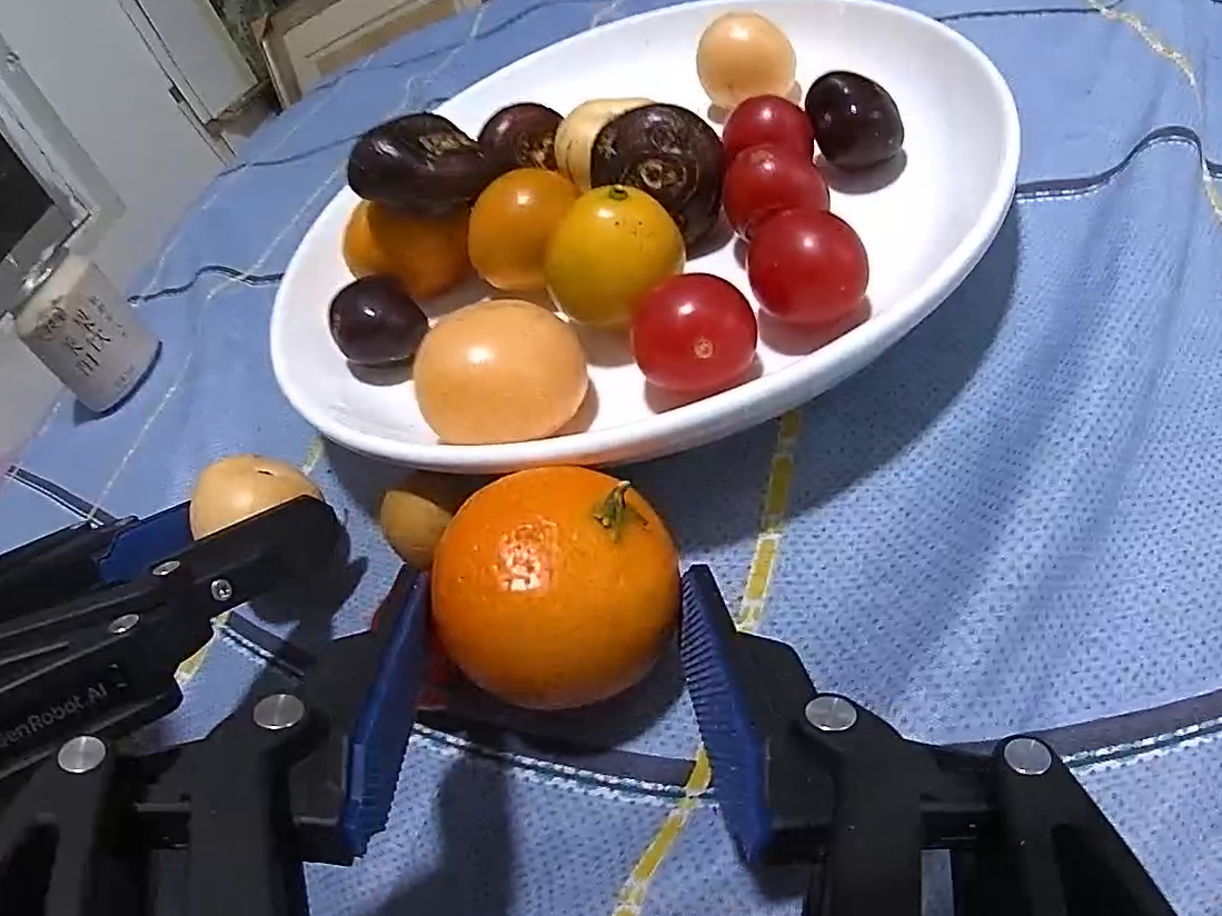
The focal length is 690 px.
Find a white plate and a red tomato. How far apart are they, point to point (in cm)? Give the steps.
White plate: pixel (933, 216), depth ≈ 16.1 cm
Red tomato: pixel (693, 337), depth ≈ 14.2 cm
Gap across the image ≈ 8.2 cm
Depth gap = 16.1 - 14.2 = 1.9 cm
Distance = √(gap across the image² + depth gap²) = √(8.2² + 1.9²) = 8.4 cm
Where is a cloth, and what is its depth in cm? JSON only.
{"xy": [1131, 507], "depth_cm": 10.2}
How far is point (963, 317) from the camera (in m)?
0.150
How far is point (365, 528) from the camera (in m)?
0.193
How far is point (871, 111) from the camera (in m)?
0.171
